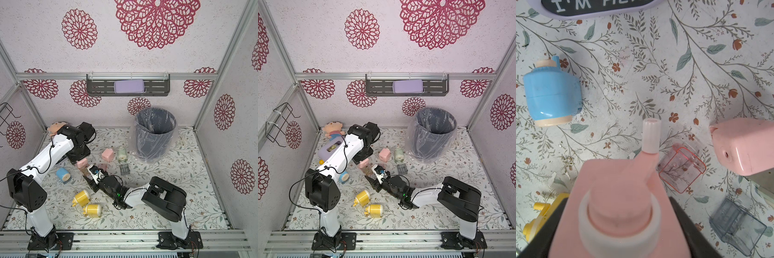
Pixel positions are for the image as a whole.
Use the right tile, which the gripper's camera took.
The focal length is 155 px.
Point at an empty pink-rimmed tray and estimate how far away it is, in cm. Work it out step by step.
Pixel: (681, 170)
Edges: (667, 153), (693, 181)
Span in the image = √((693 - 667)² + (181 - 153)²) = 38 px
True span ≈ 6.9 cm
Depth = focal length × true span / span in the image = 155 × 6.9 / 38 = 28.1 cm
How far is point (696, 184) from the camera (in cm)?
28.1
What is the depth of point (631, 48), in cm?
26.0
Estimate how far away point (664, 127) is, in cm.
27.2
